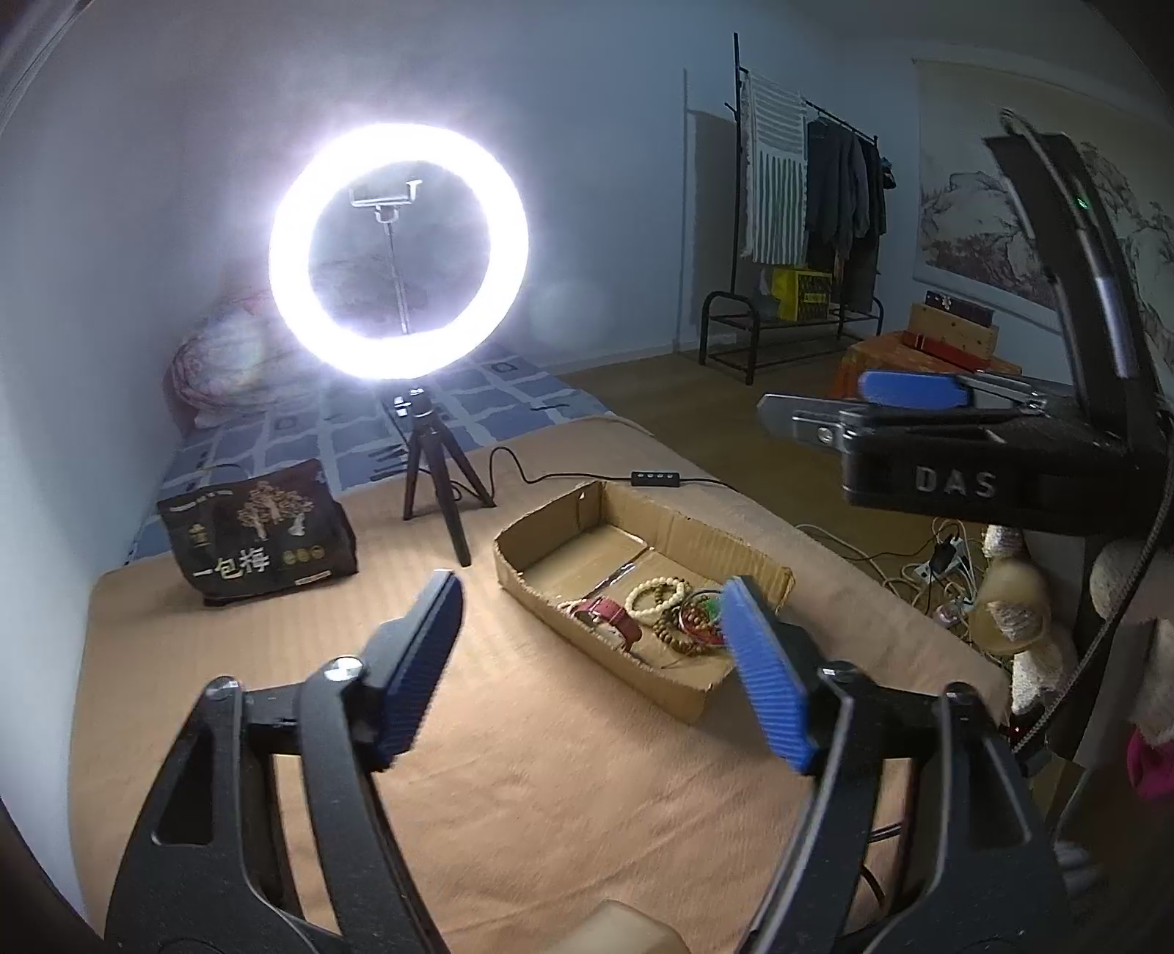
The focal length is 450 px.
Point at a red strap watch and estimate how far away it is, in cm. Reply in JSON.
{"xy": [596, 610], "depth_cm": 36.2}
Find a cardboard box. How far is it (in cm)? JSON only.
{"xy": [556, 555], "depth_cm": 49.9}
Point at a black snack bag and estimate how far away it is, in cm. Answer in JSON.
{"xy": [275, 531], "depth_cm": 41.6}
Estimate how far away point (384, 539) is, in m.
0.53
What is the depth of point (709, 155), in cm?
187.4
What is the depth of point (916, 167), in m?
2.00
